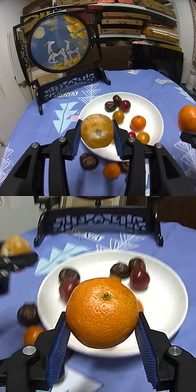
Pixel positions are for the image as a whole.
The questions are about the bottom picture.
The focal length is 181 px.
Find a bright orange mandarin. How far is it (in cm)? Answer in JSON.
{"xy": [102, 313], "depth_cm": 9.5}
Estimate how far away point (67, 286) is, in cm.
29.3
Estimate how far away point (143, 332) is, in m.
0.09
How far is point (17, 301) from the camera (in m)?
0.32
